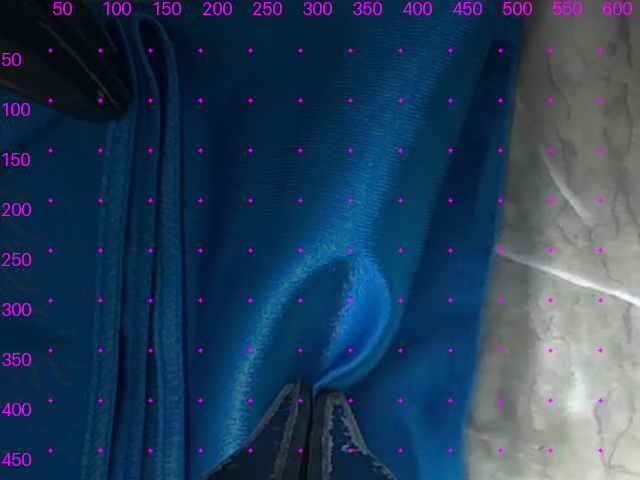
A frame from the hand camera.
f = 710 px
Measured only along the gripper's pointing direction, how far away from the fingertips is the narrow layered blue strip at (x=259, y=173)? 5.6 cm
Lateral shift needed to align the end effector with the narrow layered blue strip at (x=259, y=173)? 1.6 cm to the left
